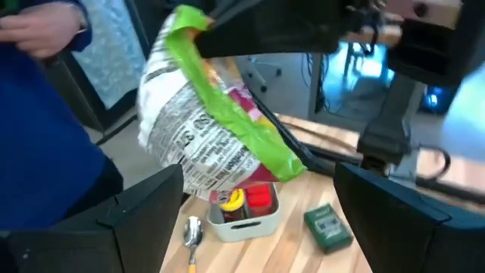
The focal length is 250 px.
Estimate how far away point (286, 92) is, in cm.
247.4
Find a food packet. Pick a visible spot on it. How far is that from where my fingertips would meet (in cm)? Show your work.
Where the fingertips would meet: pixel (264, 176), depth ≈ 10.9 cm
Food packet: pixel (208, 132), depth ≈ 11.8 cm
Ahead = object depth - fingertip depth = 11.8 - 10.9 = 0.9 cm
Right of the fingertips ≈ -2.6 cm
Down from the fingertips ≈ -2.0 cm
Total distance = √(ahead² + right² + down²) = √(0.9² + (-2.6)² + (-2.0)²) = 3.4 cm
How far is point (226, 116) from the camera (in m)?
0.122
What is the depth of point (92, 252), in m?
0.051
